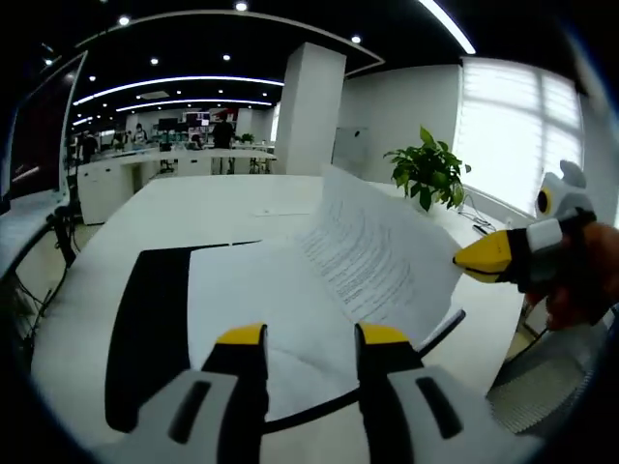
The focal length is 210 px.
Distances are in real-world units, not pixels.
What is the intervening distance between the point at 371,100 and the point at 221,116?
5342 mm

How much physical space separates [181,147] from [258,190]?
285.2 centimetres

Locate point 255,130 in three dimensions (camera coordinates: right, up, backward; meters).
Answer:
(-1.952, 3.550, -6.283)

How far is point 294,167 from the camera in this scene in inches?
111.79

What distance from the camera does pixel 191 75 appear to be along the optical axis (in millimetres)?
2996

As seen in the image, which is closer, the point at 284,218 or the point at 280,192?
the point at 284,218

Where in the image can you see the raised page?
[371, 256]

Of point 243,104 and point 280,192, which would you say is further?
point 243,104

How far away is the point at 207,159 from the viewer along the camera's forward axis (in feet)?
6.415

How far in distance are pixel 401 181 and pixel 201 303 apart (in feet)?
2.938

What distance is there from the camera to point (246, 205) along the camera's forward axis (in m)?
0.573

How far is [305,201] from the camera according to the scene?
0.688 metres

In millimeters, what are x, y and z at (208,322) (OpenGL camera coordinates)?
(-119, -104, -196)

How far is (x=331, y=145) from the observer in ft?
9.739

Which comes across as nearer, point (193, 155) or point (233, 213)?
point (233, 213)

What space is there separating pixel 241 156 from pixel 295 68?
1.651 m

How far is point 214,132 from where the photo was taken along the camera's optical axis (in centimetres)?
366.2

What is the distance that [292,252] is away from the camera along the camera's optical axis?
13.95 inches
